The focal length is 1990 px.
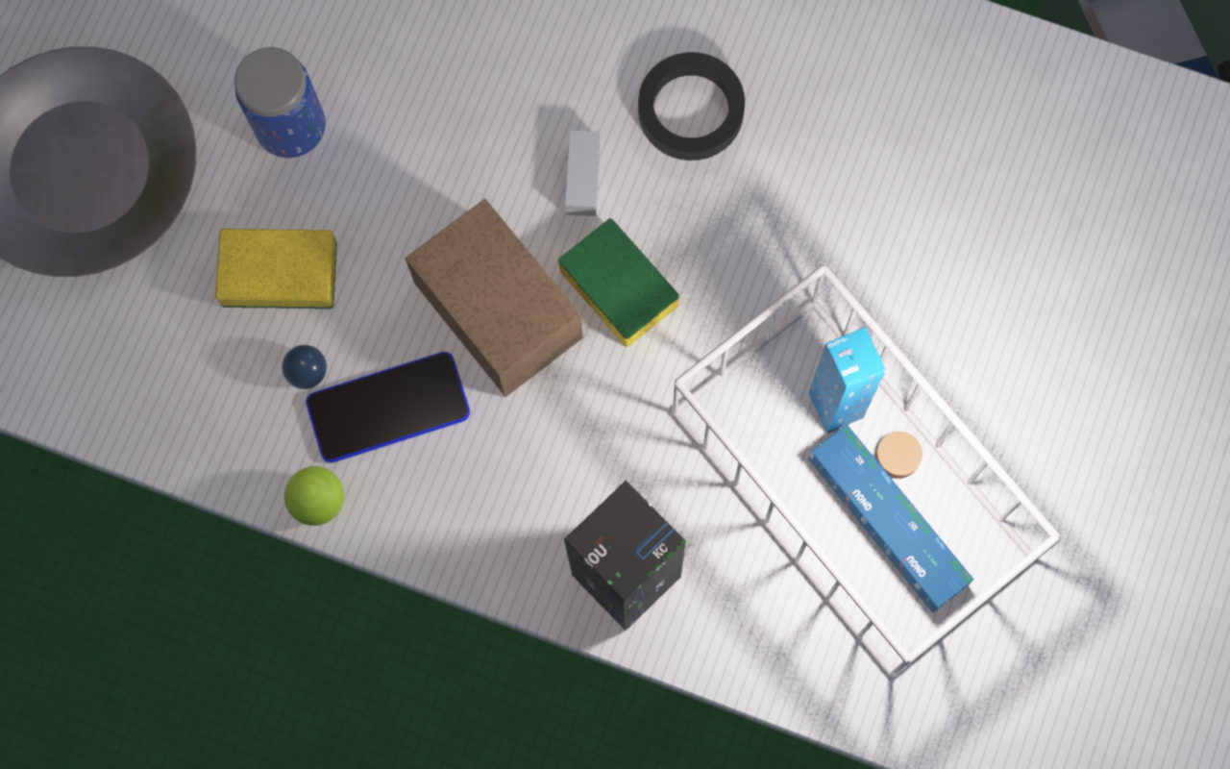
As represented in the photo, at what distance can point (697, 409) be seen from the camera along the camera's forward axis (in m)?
1.81

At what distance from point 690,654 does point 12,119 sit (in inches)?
34.02

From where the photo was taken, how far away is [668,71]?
199.1 cm

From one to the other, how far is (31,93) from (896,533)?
96.7 centimetres

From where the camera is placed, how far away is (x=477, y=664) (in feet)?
8.27

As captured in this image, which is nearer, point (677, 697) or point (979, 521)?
point (979, 521)

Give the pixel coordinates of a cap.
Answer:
[899, 454]

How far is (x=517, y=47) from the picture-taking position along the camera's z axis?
2025 millimetres

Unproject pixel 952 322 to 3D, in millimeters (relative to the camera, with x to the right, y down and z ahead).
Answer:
(331, -61, 1949)

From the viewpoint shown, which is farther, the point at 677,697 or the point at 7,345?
the point at 677,697

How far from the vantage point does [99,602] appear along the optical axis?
2.54m

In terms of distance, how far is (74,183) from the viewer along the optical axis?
6.533ft

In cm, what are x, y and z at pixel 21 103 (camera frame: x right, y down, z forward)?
(-59.8, -28.3, 200.6)

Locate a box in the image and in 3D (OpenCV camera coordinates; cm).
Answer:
(847, 380), at (20.3, -0.4, 174.3)

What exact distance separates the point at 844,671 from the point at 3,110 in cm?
100.3

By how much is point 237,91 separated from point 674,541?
612mm

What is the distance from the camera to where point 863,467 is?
6.161 ft

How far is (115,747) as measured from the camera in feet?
8.20
